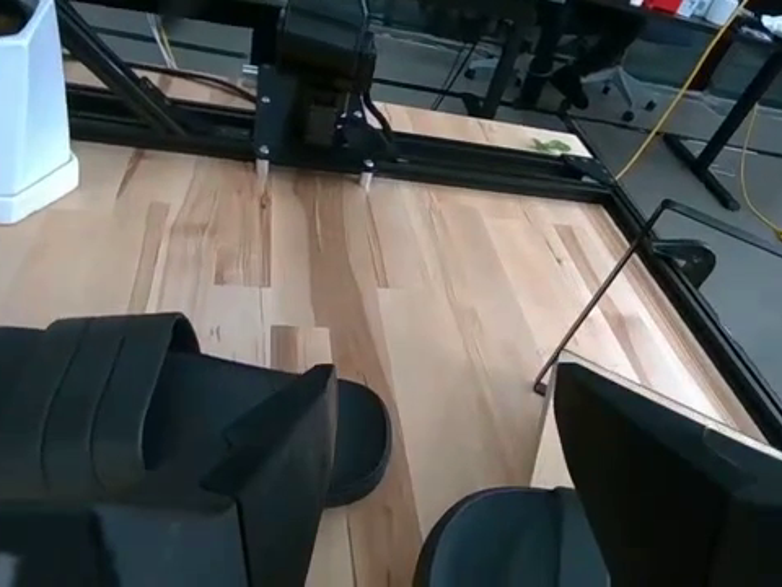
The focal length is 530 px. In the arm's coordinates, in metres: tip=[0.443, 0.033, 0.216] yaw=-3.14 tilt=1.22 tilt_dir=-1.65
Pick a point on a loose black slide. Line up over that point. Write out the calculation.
Loose black slide: pixel (116, 406)
Going straight down, the gripper lands: below the picture
Gap right in the picture ≈ -0.120 m
Gap up in the picture ≈ 0.088 m
Picture right, in the arm's axes = (cos(yaw), sin(yaw)) = (cos(-3.14), sin(-3.14)) = (-1.000, -0.002)
Picture up, in the arm's axes = (-sin(yaw), cos(yaw)) = (0.002, -1.000)
Move = gap right × picture right + gap up × picture up = -0.120 × (-1.000, -0.002) + 0.088 × (0.002, -1.000) = (0.120, -0.088) m
Target = tip + move = (0.443, 0.033) + (0.120, -0.088) = (0.563, -0.055) m
Length of the move = √(0.120² + (-0.088)²) = 0.149 m
Lined up before moving (within 0.02 m)? 0.149 ≥ 0.02, so no
